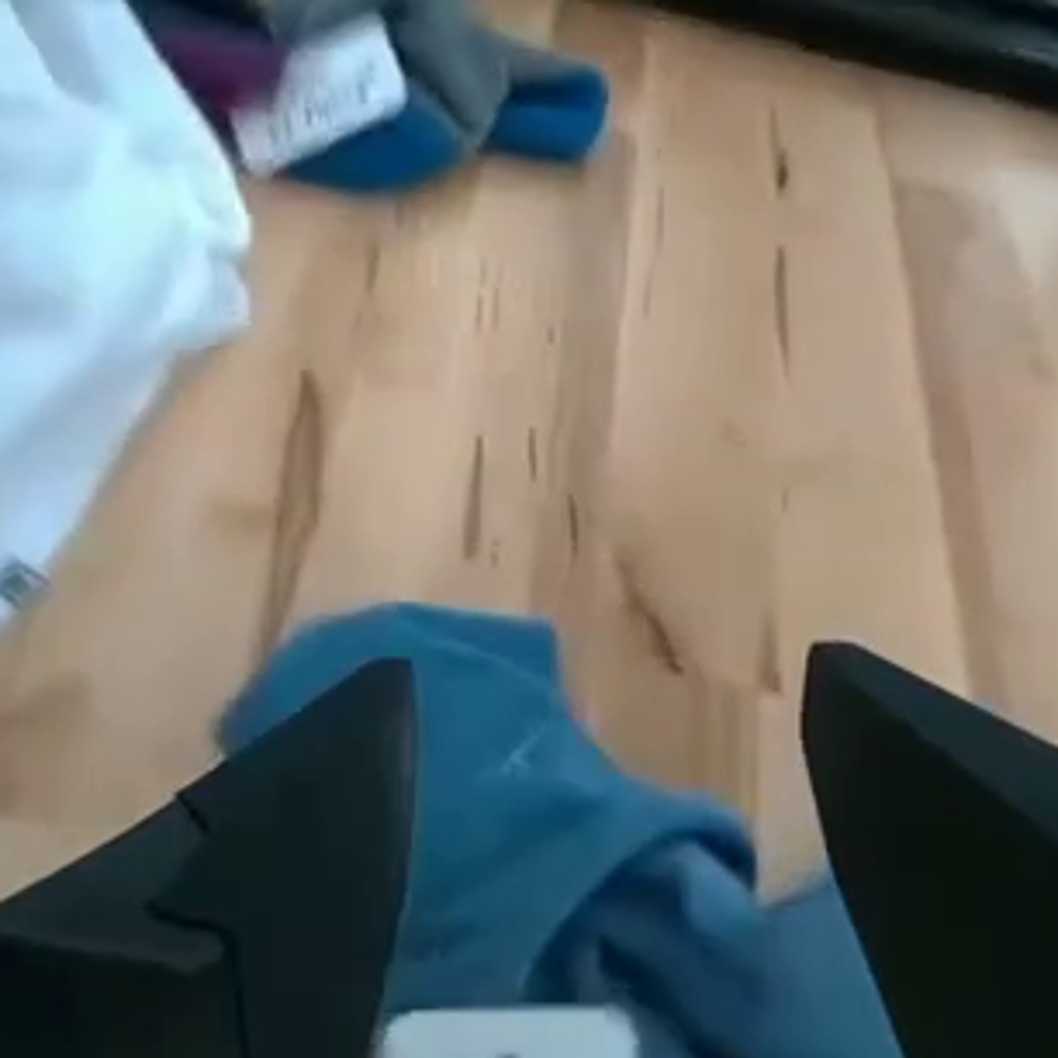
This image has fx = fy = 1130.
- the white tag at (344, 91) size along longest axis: 5.0 cm
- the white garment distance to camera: 23.0 cm
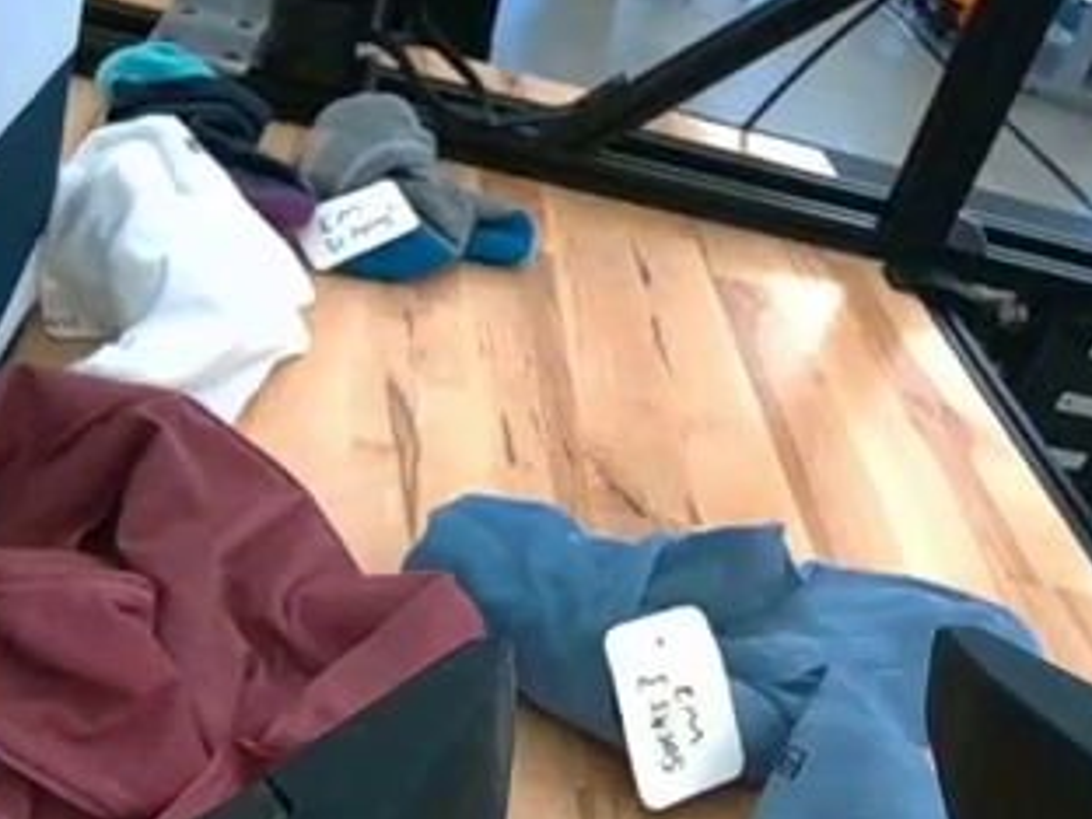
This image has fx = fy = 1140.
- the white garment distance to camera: 38.6 cm
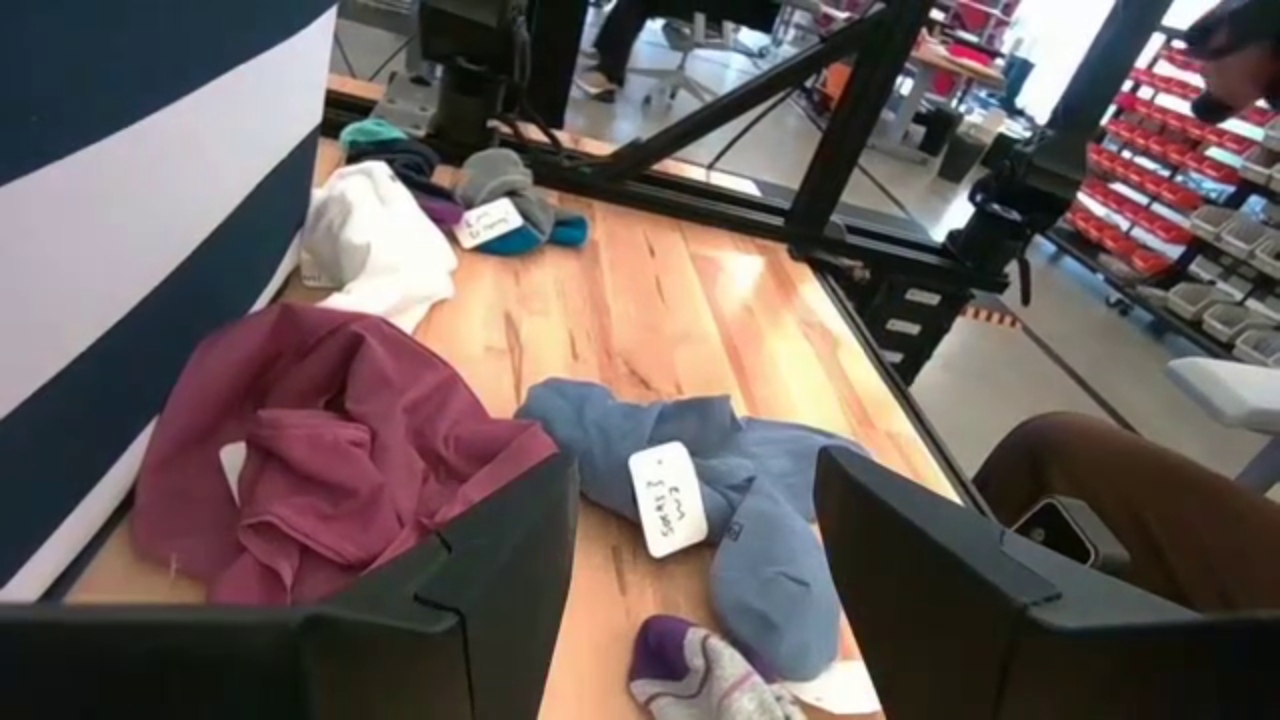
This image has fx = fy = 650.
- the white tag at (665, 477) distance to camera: 32.1 cm
